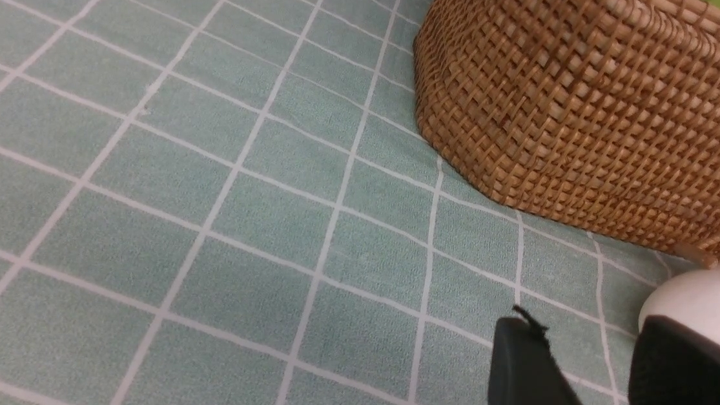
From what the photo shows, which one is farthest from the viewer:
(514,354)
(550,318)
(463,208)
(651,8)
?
(463,208)

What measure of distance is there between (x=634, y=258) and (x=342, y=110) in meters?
0.185

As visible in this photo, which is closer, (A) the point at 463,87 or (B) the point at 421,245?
(B) the point at 421,245

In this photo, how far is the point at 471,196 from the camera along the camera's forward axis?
1.020 ft

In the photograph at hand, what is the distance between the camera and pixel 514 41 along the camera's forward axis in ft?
0.914

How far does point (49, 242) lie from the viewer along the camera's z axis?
203 mm

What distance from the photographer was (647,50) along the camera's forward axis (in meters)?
0.249

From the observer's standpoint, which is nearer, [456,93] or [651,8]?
[651,8]

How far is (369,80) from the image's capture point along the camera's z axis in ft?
1.138

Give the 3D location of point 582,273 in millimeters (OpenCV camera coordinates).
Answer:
(116, 37, 305)

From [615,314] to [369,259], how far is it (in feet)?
0.440

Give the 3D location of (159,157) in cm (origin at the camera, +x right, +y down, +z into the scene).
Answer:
(-8.4, -1.9, 24.6)

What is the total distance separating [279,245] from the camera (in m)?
0.241

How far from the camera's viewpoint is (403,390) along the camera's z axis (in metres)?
0.219

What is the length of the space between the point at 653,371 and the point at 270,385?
129 millimetres

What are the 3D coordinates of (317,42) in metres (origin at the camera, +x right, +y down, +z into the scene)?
(-0.025, -0.095, 0.351)

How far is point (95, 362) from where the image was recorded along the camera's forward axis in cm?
18.3

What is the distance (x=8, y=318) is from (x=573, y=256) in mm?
258

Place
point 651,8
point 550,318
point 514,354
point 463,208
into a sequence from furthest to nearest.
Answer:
point 463,208, point 550,318, point 651,8, point 514,354

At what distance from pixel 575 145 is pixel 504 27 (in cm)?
6.7

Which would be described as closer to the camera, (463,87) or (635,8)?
(635,8)

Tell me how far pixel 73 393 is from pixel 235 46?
0.202m

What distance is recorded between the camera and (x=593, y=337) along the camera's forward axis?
0.908 feet
